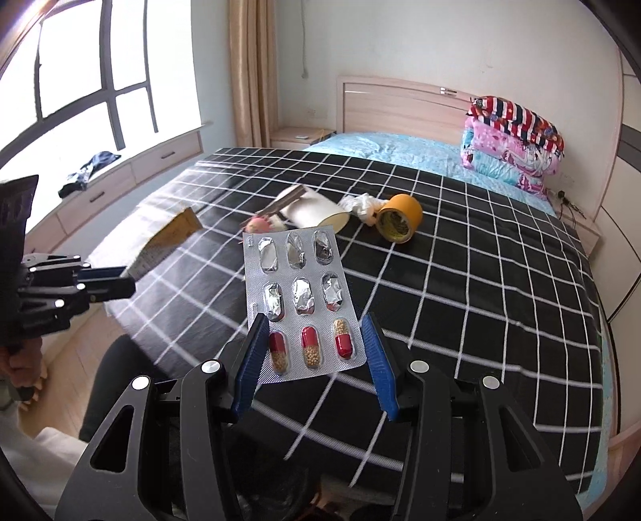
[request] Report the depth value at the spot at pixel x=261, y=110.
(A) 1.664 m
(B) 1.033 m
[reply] A
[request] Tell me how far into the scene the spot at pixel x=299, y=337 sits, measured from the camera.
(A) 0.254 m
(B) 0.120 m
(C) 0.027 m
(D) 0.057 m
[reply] B
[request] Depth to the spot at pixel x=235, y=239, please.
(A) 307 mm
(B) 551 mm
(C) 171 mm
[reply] A
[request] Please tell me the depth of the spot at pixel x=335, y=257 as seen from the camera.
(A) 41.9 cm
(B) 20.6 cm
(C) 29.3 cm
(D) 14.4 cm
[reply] D
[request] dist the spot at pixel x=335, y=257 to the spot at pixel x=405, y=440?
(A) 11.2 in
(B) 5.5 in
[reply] B
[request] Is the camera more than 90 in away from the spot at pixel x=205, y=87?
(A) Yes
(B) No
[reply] B
